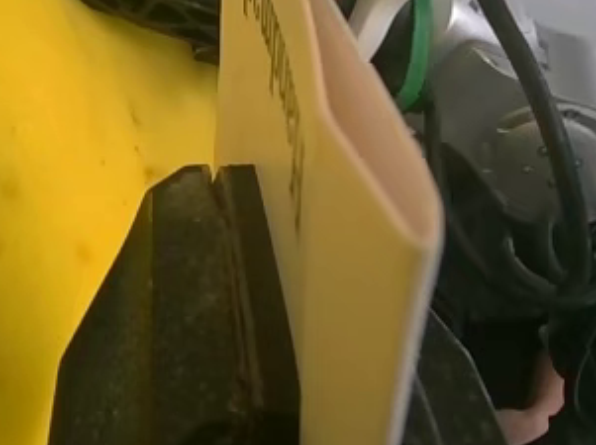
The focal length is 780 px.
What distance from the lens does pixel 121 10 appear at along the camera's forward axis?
22.1 centimetres

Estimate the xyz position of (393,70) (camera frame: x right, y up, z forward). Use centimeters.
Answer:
(3.2, 5.3, 27.5)

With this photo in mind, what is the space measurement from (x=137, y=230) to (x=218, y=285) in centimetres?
1.2

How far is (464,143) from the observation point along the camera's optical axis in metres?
0.297

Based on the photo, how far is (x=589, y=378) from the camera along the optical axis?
349mm

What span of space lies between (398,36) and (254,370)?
229 millimetres

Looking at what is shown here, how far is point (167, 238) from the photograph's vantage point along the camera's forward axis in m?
0.071

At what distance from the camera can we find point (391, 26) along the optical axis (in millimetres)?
270

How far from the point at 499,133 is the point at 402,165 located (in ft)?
0.807

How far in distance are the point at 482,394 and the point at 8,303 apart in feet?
0.346

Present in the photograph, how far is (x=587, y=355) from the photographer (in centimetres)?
34.5

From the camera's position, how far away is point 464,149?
29.8 cm

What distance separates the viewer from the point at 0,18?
177 mm

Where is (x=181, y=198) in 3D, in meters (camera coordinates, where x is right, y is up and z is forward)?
(-0.012, 0.002, 0.076)

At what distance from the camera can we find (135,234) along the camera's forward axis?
73mm

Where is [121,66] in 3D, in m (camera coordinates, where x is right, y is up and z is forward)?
(-0.051, 0.046, 0.221)

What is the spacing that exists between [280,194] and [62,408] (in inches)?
0.96
